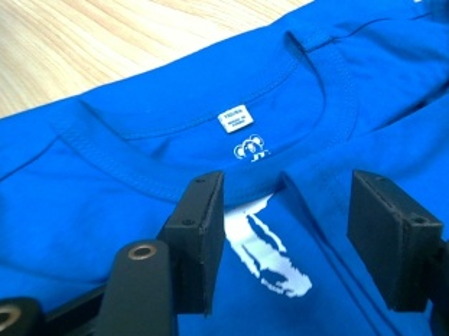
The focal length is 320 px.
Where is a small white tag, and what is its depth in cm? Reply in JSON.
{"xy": [236, 118], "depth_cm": 16.1}
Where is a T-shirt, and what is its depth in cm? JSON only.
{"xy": [351, 88], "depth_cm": 16.8}
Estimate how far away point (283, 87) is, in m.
0.173
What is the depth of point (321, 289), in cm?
13.1
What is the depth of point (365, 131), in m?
0.159
